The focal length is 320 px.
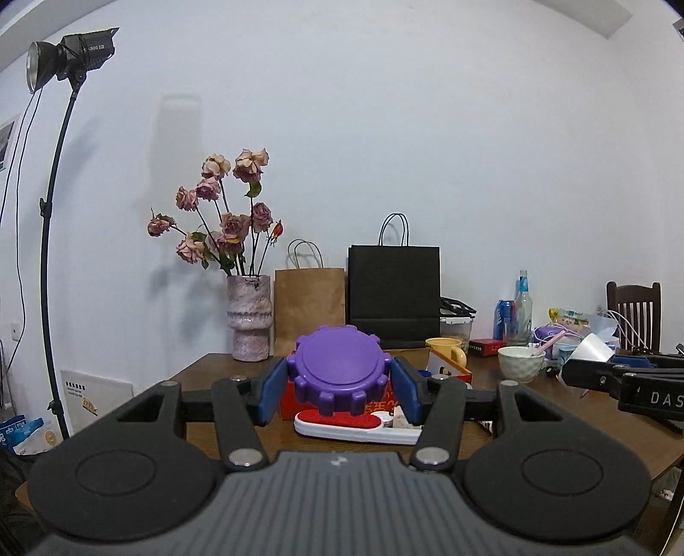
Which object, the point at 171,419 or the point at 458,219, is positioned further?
the point at 458,219

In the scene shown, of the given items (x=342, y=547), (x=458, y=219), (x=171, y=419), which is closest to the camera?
(x=342, y=547)

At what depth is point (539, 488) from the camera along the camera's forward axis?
0.140ft

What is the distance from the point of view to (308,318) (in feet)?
2.956

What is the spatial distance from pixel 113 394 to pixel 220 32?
1.506m

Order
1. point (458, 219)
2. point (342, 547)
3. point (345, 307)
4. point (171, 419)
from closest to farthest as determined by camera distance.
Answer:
1. point (342, 547)
2. point (171, 419)
3. point (345, 307)
4. point (458, 219)

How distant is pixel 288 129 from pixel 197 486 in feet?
3.524

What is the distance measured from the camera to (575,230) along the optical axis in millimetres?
997

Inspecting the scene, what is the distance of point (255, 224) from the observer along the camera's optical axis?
2.547ft

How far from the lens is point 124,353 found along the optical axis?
0.950 meters

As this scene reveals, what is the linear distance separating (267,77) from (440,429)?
47.61 inches

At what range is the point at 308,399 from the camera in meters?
0.144

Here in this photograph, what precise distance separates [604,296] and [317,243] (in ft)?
3.943

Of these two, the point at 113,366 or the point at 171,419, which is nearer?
the point at 171,419

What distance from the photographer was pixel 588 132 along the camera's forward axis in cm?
99.7

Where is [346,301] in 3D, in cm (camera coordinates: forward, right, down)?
(91.0, 1.5, 4.6)

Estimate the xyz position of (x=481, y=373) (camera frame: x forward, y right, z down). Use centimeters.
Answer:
(72.7, 35.5, 22.2)

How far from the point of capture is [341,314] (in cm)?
89.6

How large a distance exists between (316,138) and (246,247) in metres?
0.418

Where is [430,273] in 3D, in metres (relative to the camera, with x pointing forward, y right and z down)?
(0.866, 0.251, -0.033)

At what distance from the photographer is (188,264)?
3.132 feet

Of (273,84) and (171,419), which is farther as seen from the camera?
(273,84)

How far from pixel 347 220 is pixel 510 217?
0.573m
